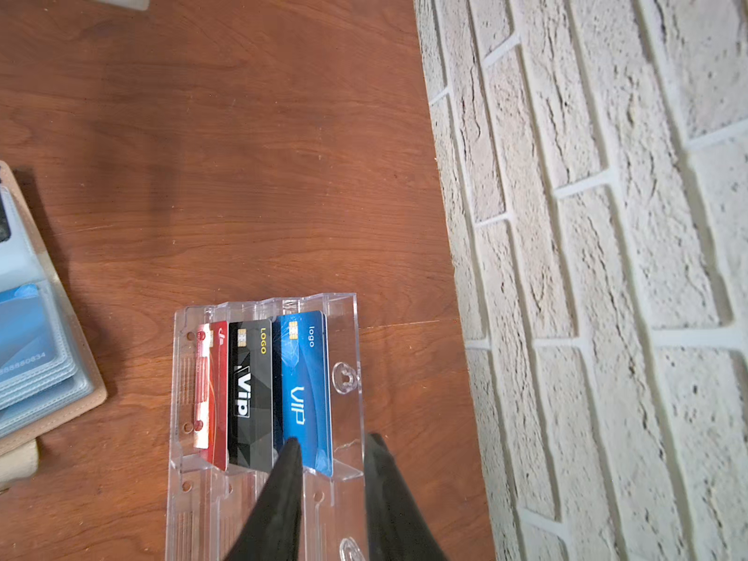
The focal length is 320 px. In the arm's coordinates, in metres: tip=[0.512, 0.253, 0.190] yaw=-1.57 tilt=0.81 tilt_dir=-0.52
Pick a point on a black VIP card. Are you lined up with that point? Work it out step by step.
Black VIP card: at (250, 389)
Where the gripper would land if lowered vertically: (338, 455)
Offset right in the picture ≈ -0.001 m
Offset up in the picture ≈ 0.006 m
Picture right, in the arm's axes = (cos(yaw), sin(yaw)) = (cos(-1.57), sin(-1.57)) = (0.001, -1.000)
Picture up, in the arm's axes = (-sin(yaw), cos(yaw)) = (1.000, 0.001)
Move = offset right · picture right + offset up · picture up = -0.001 · (0.001, -1.000) + 0.006 · (1.000, 0.001) = (0.006, 0.001) m
New position = tip + move = (0.512, 0.253) + (0.006, 0.001) = (0.518, 0.254) m
Length of the move = √(0.006² + 0.001²) = 0.006 m
Lined up (within 0.02 m)? 0.006 < 0.02, so yes
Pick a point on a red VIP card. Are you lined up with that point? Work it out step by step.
Red VIP card: at (219, 389)
Where the gripper would land if lowered vertically: (338, 455)
Offset right in the picture ≈ -0.016 m
Offset up in the picture ≈ 0.004 m
Picture right, in the arm's axes = (cos(yaw), sin(yaw)) = (cos(-1.57), sin(-1.57)) = (0.001, -1.000)
Picture up, in the arm's axes = (-sin(yaw), cos(yaw)) = (1.000, 0.001)
Move = offset right · picture right + offset up · picture up = -0.016 · (0.001, -1.000) + 0.004 · (1.000, 0.001) = (0.004, 0.016) m
New position = tip + move = (0.512, 0.253) + (0.004, 0.016) = (0.516, 0.269) m
Length of the move = √(0.004² + 0.016²) = 0.016 m
Lined up (within 0.02 m)? 0.016 < 0.02, so yes
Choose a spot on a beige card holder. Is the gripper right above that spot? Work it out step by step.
Beige card holder: at (68, 389)
Where the gripper would land if lowered vertically: (338, 455)
Offset right in the picture ≈ -0.101 m
Offset up in the picture ≈ 0.006 m
Picture right, in the arm's axes = (cos(yaw), sin(yaw)) = (cos(-1.57), sin(-1.57)) = (0.001, -1.000)
Picture up, in the arm's axes = (-sin(yaw), cos(yaw)) = (1.000, 0.001)
Move = offset right · picture right + offset up · picture up = -0.101 · (0.001, -1.000) + 0.006 · (1.000, 0.001) = (0.006, 0.101) m
New position = tip + move = (0.512, 0.253) + (0.006, 0.101) = (0.518, 0.354) m
Length of the move = √(0.006² + 0.101²) = 0.101 m
Lined up (within 0.02 m)? 0.101 ≥ 0.02, so no
